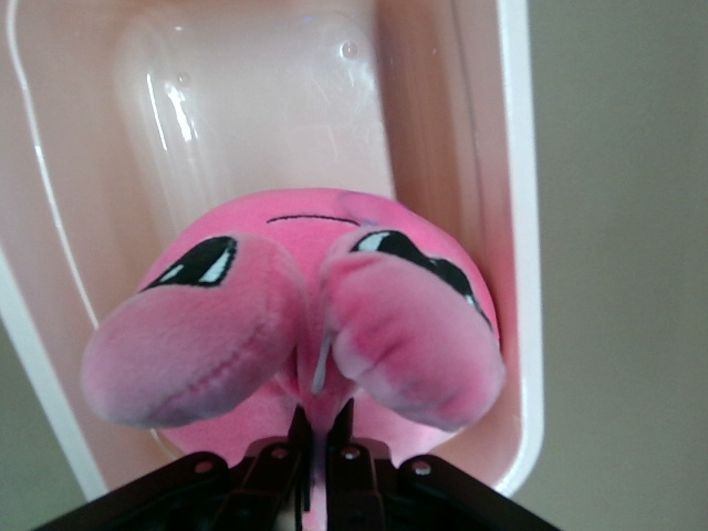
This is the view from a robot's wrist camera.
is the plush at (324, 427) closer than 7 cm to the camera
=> No
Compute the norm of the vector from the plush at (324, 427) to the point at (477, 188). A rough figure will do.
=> 15 cm
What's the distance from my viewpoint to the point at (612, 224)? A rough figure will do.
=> 34 cm
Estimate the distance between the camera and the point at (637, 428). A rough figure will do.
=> 40 cm
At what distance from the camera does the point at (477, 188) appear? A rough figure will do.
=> 22 cm
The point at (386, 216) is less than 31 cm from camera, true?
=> Yes
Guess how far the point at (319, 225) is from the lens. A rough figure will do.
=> 16 cm
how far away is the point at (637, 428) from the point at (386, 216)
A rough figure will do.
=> 38 cm
